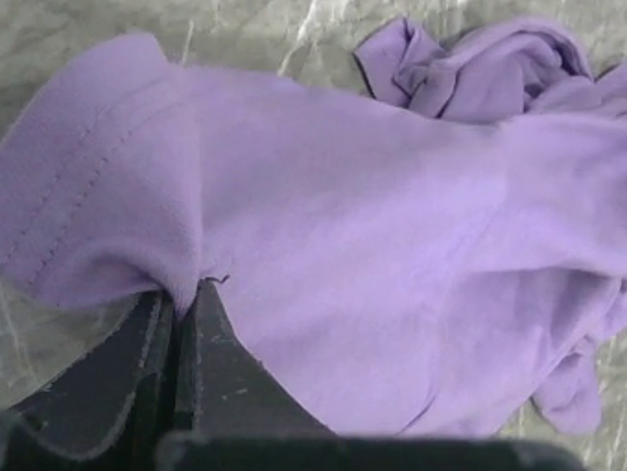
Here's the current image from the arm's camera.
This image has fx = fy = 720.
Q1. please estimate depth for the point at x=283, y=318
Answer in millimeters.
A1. 259 millimeters.

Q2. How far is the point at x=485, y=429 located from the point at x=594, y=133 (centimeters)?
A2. 16.5 centimeters.

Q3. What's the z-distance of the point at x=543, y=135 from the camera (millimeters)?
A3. 372 millimeters.

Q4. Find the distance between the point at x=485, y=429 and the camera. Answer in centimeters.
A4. 40.5 centimeters.

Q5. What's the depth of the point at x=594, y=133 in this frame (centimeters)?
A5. 39.0 centimeters.

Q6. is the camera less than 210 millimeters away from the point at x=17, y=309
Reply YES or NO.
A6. NO.

